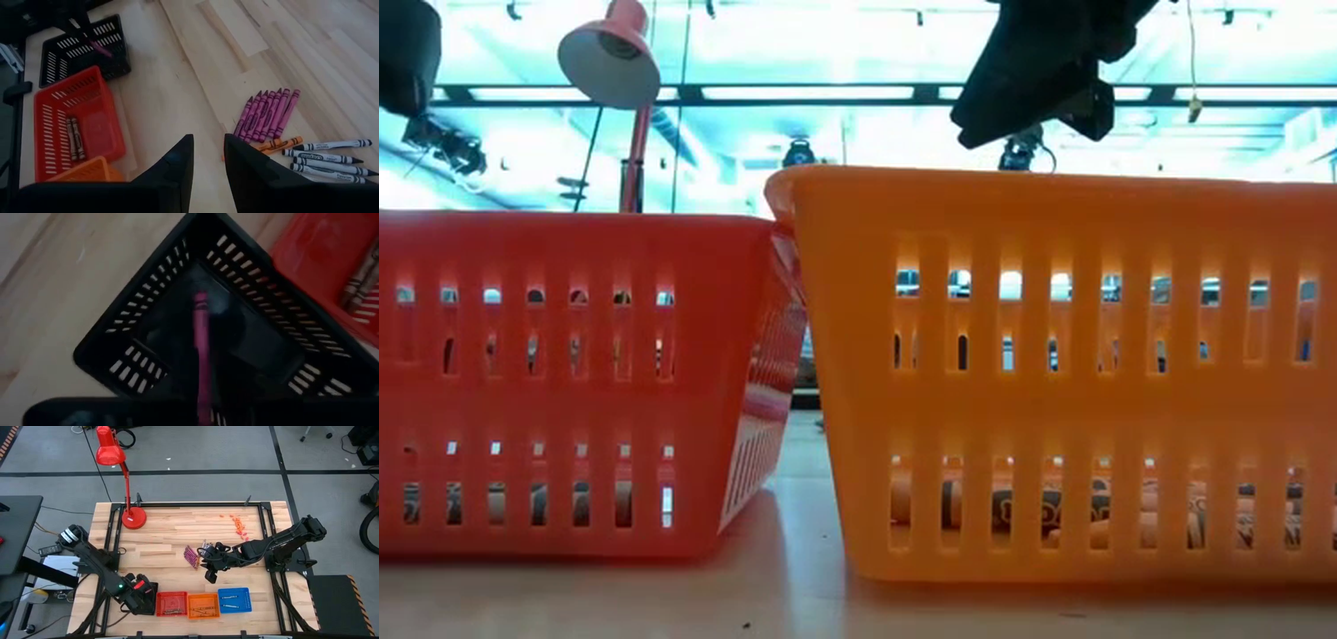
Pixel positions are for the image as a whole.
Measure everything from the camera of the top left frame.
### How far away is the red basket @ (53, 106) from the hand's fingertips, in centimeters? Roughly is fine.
32 cm

